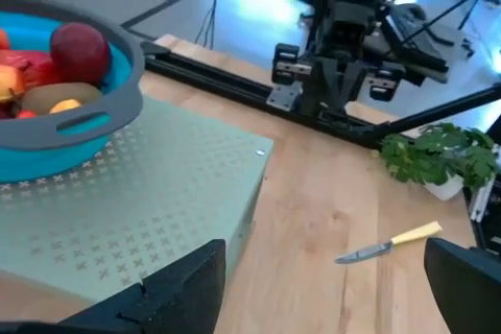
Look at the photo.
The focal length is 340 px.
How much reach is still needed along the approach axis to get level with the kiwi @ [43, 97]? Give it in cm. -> Still 17.1 cm.
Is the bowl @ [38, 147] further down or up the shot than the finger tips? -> In the shot, the bowl @ [38, 147] appears further up.
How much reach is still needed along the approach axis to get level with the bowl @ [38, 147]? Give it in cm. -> Still 8.9 cm.
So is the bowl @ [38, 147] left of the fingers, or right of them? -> Hmm, left.
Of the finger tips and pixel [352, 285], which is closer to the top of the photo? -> The finger tips are closer to the top edge than pixel [352, 285].
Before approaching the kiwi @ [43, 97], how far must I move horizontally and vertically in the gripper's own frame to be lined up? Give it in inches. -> Go 8.0 in left and 1.4 in up.
